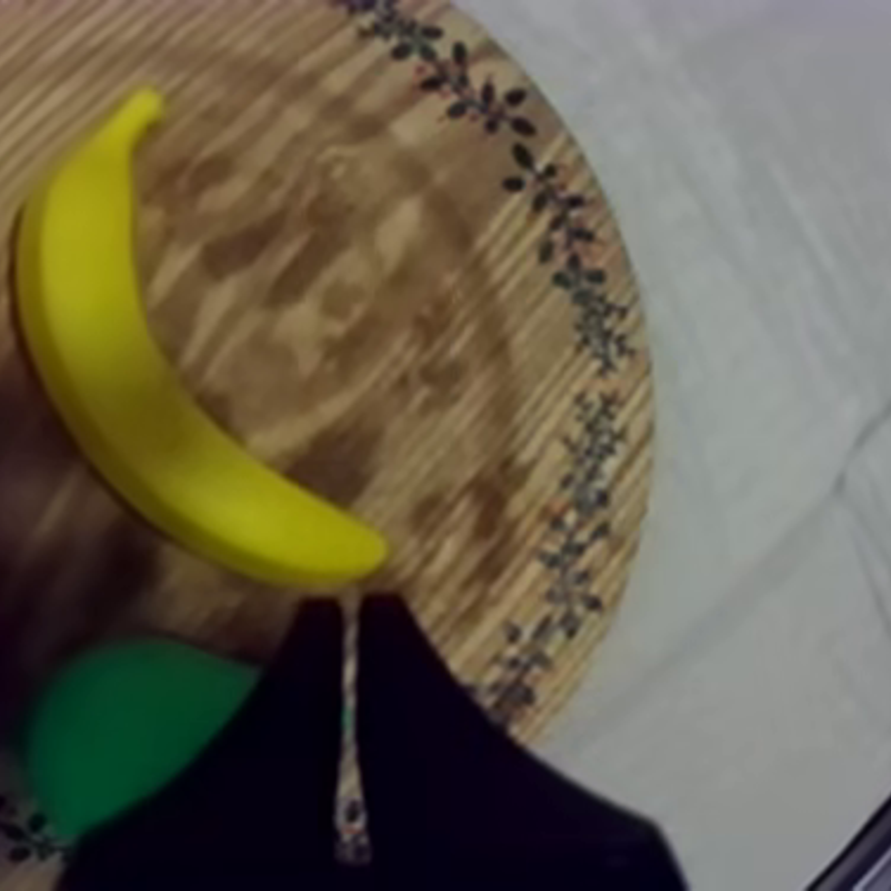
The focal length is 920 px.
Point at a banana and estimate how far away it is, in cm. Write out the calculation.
Position in the image: (240, 515)
Opposite edges: (61, 158), (273, 582)
Span in pixels = sqrt((273 - 61)**2 + (582 - 158)**2) = 474 px
Physical span ~ 13.6 cm
Depth = focal length * physical span / span in pixels = 920 * 13.6 / 474 = 26.4 cm
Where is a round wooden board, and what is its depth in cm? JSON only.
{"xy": [394, 304], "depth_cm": 29.0}
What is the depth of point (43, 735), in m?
0.232
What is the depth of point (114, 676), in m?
0.234
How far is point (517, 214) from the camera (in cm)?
29.2
